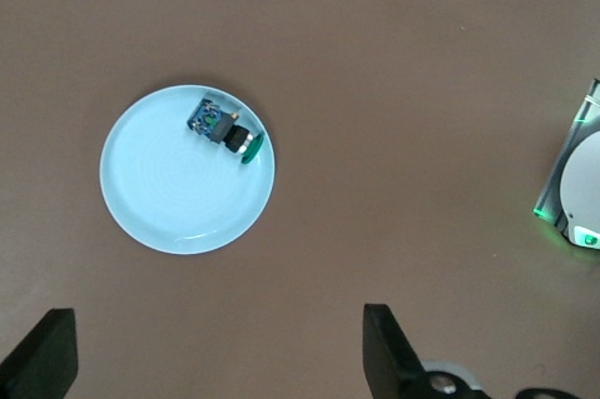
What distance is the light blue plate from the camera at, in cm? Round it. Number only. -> 53
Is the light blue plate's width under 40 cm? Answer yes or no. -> Yes
